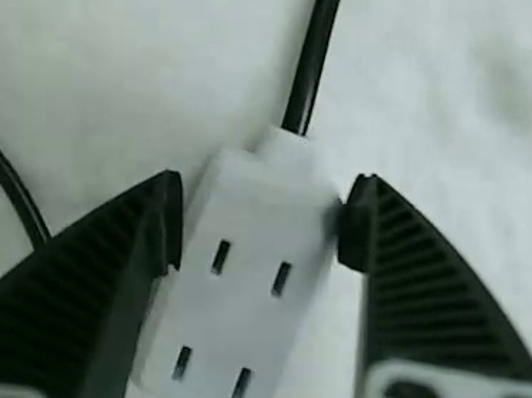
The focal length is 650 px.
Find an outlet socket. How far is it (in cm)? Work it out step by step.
Position in the image: (241, 305)
Edge pixels: (184, 249), (313, 297)
Size in the image = sqrt((313 - 184)^2 + (297 - 249)^2) = 138 px
Real size: about 2.7 cm
Distance = focal length * real size / size in the image = 650 * 2.7 / 138 = 12.7 cm
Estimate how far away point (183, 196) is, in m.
0.136
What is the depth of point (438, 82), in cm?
12.6
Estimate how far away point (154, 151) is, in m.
0.133
